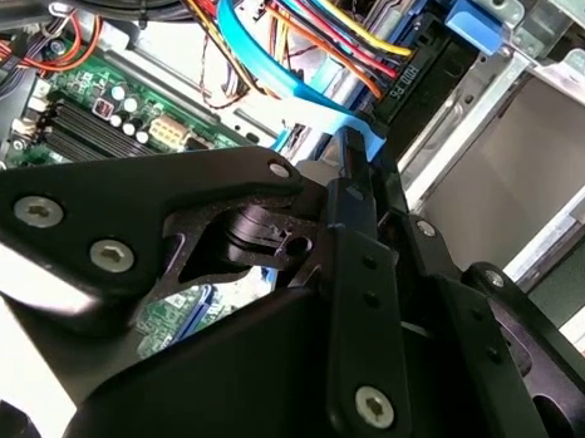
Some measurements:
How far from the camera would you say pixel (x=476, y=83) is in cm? 15.2
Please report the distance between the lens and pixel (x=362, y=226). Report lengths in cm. 11.0
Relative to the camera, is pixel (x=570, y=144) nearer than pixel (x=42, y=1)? yes
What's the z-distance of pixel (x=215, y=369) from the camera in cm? 7.0
